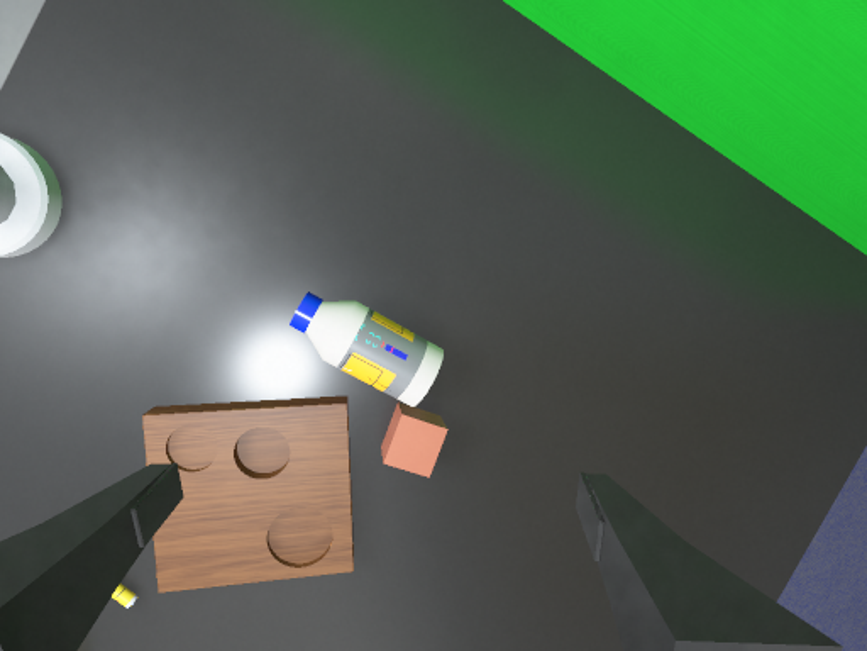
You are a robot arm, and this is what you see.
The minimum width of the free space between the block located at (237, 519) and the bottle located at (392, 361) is 2.3 centimeters.
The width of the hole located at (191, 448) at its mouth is 3.8 centimeters.
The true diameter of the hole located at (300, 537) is 5.3 centimeters.
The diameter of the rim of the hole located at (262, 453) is 4.3 centimeters.
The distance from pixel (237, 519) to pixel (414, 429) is 15.8 centimeters.
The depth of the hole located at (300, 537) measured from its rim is 0.6 centimeters.
